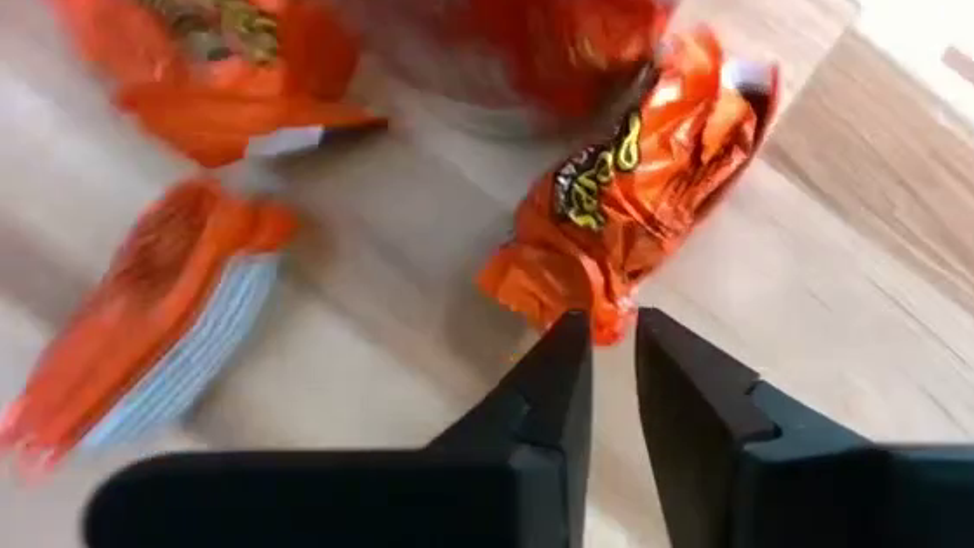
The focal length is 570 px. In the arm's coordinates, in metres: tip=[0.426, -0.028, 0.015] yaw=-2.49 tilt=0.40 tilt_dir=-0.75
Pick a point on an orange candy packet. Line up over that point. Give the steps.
Orange candy packet: pixel (628, 187)
Going straight down, the gripper lands at: (619, 318)
Error right in the picture ~ 0.001 m
Error up in the picture ~ 0.026 m
Picture right, in the arm's axes = (cos(yaw), sin(yaw)) = (cos(-2.49), sin(-2.49)) = (-0.795, -0.606)
Picture up, in the arm's axes = (-sin(yaw), cos(yaw)) = (0.606, -0.795)
Move = error right * picture right + error up * picture up = 0.001 * (-0.795, -0.606) + 0.026 * (0.606, -0.795) = (0.015, -0.021) m
Goal = tip + move = (0.426, -0.028) + (0.015, -0.021) = (0.441, -0.049) m
Distance to move = sqrt(0.015**2 + (-0.021)**2) = 0.026 m
Lined up before the move (within 0.02 m)? 0.026 >= 0.02, so no
